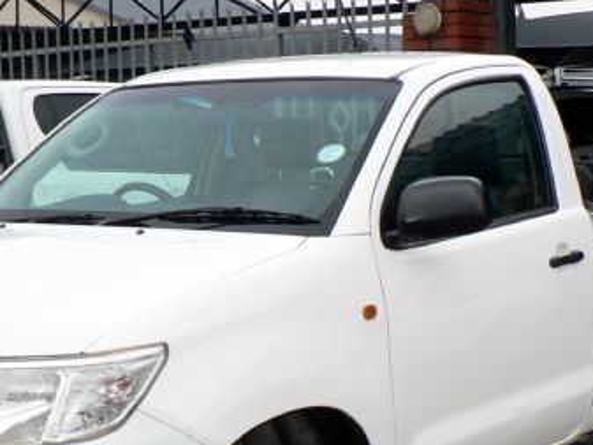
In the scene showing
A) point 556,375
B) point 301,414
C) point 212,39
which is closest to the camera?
point 301,414

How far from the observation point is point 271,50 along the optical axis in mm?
14309

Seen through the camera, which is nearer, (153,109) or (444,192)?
(444,192)

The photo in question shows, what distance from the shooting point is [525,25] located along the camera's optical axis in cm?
2099

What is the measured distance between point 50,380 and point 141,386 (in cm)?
22

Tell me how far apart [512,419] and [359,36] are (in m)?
9.64

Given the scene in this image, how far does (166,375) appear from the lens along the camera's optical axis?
3509 millimetres

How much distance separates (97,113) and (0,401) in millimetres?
2101

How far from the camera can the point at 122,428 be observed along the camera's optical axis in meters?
3.40

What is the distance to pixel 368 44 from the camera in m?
14.0

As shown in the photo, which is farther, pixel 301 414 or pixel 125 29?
pixel 125 29

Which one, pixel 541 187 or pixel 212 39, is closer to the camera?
pixel 541 187

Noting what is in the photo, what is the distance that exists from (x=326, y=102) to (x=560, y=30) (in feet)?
53.9

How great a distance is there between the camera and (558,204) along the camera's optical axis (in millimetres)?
5153

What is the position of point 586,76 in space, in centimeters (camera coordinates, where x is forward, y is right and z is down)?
(2760, 531, -266)

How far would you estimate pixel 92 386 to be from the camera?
3.43 meters

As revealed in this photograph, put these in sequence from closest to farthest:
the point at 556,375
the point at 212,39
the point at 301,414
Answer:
the point at 301,414, the point at 556,375, the point at 212,39

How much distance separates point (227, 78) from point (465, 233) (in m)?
1.07

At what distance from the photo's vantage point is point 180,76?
533 cm

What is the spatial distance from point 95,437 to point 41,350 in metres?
0.25

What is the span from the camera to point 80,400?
3.42 m

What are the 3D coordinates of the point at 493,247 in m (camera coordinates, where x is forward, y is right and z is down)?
(4.71, 0.62, 0.08)

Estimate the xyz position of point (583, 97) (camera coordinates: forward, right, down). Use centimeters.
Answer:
(1413, 269, -116)
